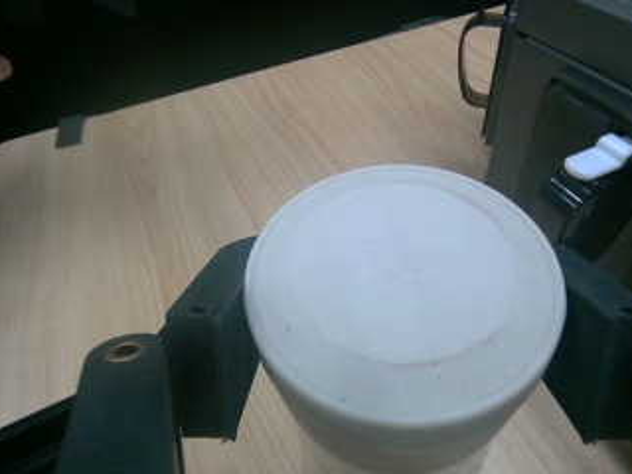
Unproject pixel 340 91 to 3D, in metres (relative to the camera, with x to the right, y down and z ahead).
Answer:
(0.029, -0.166, 0.491)

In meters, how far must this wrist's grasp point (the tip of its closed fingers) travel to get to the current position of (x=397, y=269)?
0.027

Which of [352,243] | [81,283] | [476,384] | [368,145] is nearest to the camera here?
[476,384]

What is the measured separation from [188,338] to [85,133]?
0.474 metres

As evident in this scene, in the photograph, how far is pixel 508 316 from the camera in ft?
0.246

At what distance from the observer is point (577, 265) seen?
0.283ft

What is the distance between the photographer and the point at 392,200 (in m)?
0.095

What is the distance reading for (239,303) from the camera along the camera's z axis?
0.276ft

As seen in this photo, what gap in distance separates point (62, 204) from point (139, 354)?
0.380m

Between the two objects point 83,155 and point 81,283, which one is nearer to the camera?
point 81,283

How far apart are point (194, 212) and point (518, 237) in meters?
0.320

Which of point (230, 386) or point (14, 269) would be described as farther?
point (14, 269)

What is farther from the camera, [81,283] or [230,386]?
[81,283]

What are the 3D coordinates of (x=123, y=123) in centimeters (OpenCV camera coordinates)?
(-20.7, -12.3, 48.4)

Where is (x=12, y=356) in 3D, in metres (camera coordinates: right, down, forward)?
(-0.191, 0.076, 0.287)

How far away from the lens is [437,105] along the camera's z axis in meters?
0.448

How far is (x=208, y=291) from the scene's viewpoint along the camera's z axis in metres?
0.083

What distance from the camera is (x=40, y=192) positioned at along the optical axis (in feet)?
1.343

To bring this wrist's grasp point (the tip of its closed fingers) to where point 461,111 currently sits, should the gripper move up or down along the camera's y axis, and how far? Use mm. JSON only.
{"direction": "up", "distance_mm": 137}

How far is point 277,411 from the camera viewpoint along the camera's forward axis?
0.241 meters

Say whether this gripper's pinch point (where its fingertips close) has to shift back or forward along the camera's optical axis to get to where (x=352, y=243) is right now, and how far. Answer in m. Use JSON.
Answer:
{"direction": "back", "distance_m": 0.022}

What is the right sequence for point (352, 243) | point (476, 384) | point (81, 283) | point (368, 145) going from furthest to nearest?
1. point (368, 145)
2. point (81, 283)
3. point (352, 243)
4. point (476, 384)

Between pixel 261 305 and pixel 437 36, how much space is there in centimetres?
59.6

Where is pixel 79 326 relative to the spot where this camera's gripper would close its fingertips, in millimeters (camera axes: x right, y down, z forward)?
(-175, 53, 190)

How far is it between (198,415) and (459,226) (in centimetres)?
6.3

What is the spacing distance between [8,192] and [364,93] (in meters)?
0.362

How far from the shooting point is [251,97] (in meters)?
0.503
